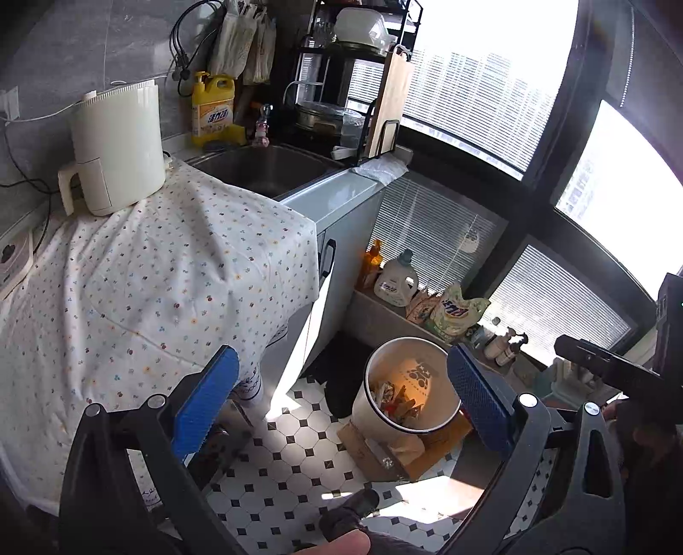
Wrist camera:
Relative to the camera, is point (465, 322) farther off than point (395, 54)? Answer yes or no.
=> Yes.
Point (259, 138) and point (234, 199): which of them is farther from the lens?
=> Point (259, 138).
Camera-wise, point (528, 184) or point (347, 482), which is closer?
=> Point (528, 184).
